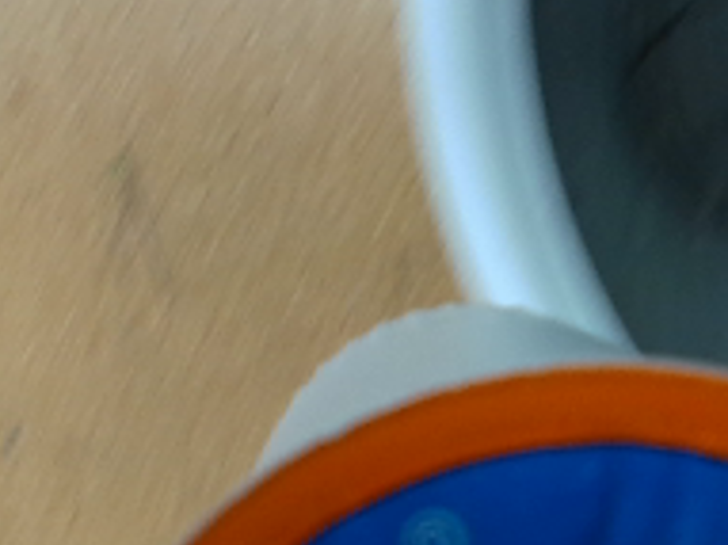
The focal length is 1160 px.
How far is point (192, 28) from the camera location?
367mm

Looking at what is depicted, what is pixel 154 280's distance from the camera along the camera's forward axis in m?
0.410

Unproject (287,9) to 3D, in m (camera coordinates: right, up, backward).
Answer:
(-0.024, 0.081, -0.358)

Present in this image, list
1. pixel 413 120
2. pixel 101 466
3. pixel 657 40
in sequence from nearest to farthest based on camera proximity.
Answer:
pixel 657 40
pixel 413 120
pixel 101 466

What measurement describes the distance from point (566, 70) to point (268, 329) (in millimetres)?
251

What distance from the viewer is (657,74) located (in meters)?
0.171

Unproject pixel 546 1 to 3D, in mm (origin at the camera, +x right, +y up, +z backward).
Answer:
(27, 40, -169)

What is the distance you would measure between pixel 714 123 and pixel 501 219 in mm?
35

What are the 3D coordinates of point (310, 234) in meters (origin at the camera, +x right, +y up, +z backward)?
(-0.018, 0.013, -0.391)

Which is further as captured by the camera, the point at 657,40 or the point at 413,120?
the point at 413,120

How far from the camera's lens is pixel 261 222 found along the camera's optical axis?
392 millimetres

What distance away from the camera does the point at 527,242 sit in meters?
0.178

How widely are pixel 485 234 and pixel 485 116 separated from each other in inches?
0.72

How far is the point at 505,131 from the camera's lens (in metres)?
0.171

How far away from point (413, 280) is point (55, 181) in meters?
0.126

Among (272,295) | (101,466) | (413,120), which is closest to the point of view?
(413,120)

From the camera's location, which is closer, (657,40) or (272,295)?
(657,40)

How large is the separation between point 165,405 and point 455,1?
297mm

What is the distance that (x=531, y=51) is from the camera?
17.1 centimetres

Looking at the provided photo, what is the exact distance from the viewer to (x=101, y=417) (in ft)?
1.447

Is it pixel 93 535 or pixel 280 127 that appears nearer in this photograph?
pixel 280 127

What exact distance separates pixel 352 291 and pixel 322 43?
0.086 metres

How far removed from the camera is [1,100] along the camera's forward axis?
0.391m
